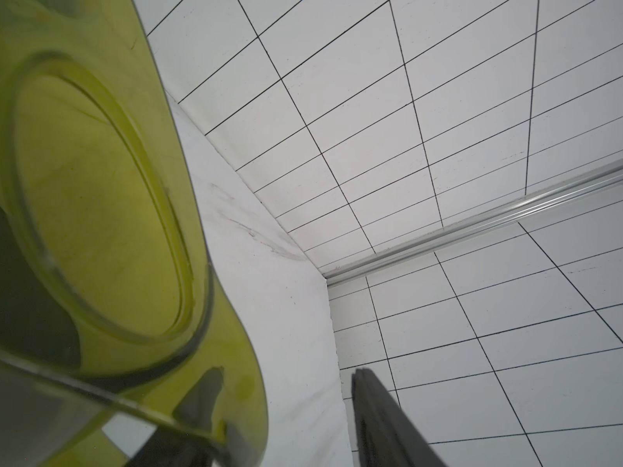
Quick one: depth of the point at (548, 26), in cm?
About 37.7 cm
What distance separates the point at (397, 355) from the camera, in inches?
About 22.2 in
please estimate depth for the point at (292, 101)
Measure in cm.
About 40.8 cm
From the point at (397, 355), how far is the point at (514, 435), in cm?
About 19.4 cm
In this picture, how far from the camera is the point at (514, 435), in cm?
About 42.8 cm
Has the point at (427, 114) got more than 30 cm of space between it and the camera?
Yes
